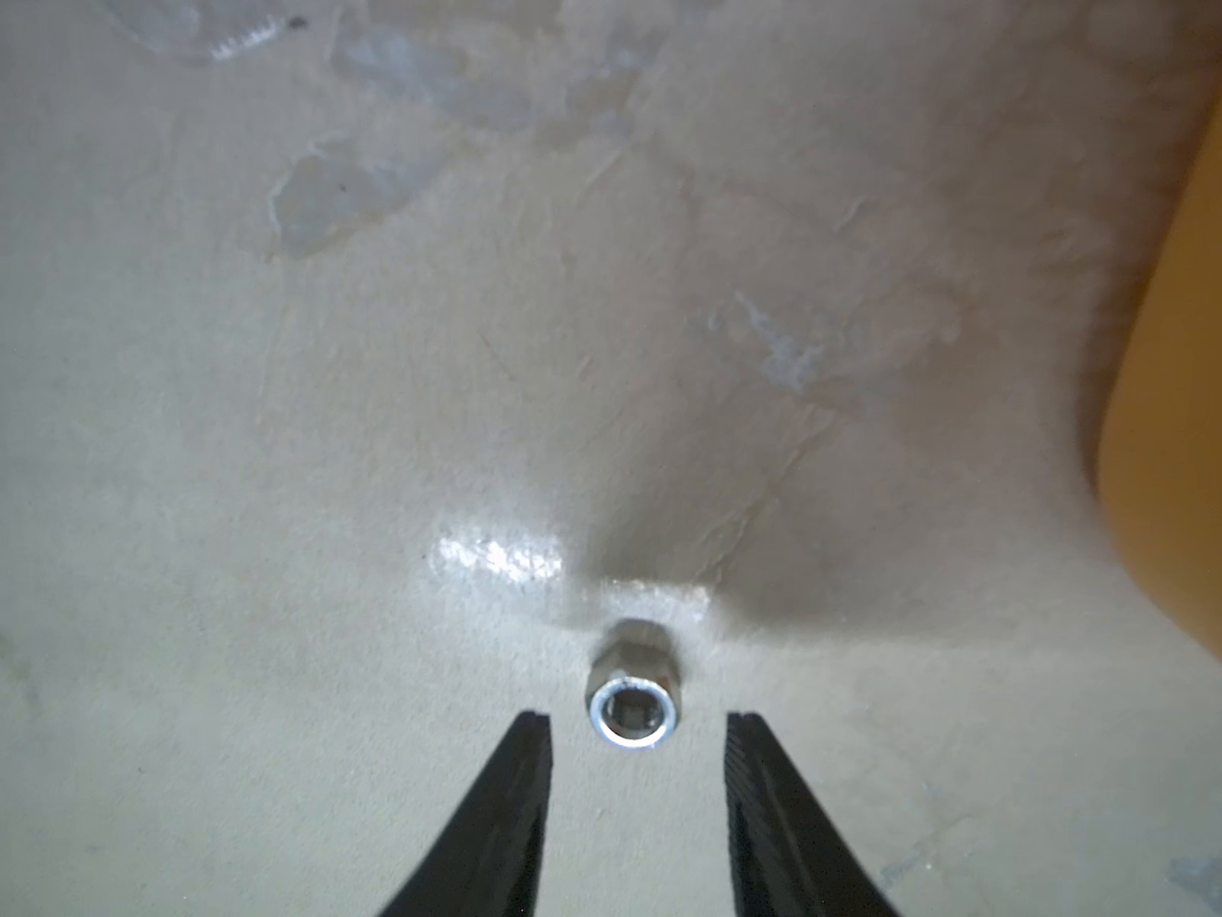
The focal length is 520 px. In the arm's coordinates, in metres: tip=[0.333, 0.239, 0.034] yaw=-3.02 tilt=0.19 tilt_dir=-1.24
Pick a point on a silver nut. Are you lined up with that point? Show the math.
Silver nut: at (634, 673)
Spot straight below the gripper: (644, 687)
Offset right in the image: about -0.002 m
Offset up in the image: about 0.002 m
Image right, in the arm's axes = (cos(yaw), sin(yaw)) = (cos(-3.02), sin(-3.02)) = (-0.993, -0.121)
Image up, in the arm's axes = (-sin(yaw), cos(yaw)) = (0.121, -0.993)
Move = offset right * image right + offset up * image up = -0.002 * (-0.993, -0.121) + 0.002 * (0.121, -0.993) = (0.002, -0.002) m
New position = tip + move = (0.333, 0.239) + (0.002, -0.002) = (0.335, 0.237) m
Length of the move = sqrt(0.002^2 + (-0.002)^2) = 0.003 m
Lined up (within 0.02 m)? 0.003 < 0.02, so yes
